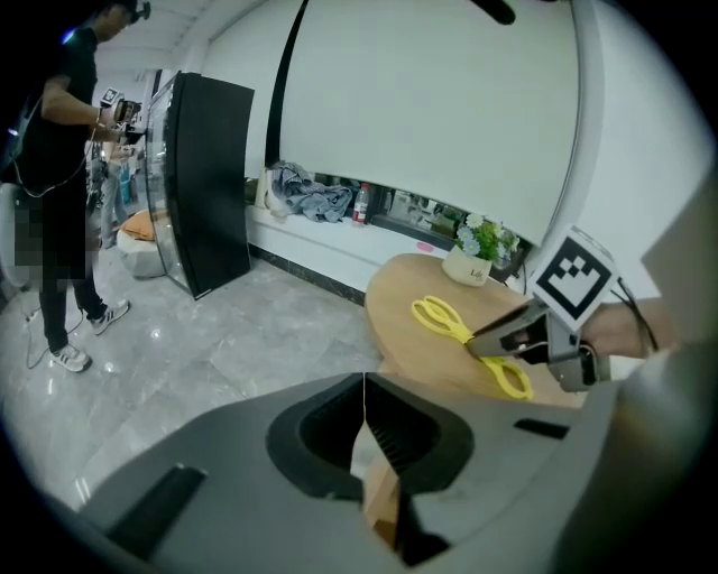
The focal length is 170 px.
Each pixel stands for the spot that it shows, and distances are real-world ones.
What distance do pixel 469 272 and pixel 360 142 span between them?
0.868 meters

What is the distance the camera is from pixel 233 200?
703mm

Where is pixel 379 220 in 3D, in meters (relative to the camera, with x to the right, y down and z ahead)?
(0.109, -0.409, 0.993)

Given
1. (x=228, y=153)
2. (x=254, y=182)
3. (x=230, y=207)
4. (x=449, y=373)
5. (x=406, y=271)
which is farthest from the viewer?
(x=254, y=182)

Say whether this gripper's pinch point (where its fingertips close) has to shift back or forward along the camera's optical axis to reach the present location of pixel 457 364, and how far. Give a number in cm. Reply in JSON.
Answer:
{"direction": "forward", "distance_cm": 7.9}

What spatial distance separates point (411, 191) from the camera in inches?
29.64

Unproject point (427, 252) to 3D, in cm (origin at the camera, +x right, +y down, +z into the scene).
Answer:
(32.3, -16.8, 79.0)

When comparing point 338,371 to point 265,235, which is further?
point 265,235

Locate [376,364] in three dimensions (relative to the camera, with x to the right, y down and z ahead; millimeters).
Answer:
(60, 327, 669)

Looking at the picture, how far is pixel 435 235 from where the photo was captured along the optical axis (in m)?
0.953

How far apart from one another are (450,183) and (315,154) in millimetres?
823

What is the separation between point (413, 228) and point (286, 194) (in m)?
0.758

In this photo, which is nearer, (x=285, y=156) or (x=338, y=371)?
(x=338, y=371)

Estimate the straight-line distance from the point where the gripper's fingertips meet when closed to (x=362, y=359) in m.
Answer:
0.622

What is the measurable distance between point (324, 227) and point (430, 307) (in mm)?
722

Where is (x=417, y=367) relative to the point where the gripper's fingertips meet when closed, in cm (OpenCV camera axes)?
(5.6, 3.9, 6.9)

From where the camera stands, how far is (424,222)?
3.390 ft

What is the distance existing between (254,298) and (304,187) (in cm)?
65.0

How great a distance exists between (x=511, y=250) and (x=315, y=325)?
30.94 inches

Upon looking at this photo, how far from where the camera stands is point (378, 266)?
79.5 centimetres

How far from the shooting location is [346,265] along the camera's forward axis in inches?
34.16

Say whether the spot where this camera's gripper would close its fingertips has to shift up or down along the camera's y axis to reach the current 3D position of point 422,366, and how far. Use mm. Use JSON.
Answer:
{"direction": "down", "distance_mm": 39}

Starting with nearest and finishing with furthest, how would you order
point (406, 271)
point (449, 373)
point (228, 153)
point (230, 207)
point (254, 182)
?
1. point (449, 373)
2. point (406, 271)
3. point (228, 153)
4. point (230, 207)
5. point (254, 182)

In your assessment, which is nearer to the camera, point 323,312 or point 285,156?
point 323,312

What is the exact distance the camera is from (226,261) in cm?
80.5

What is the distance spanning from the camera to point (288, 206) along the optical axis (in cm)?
82.4

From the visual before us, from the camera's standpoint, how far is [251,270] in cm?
101.0
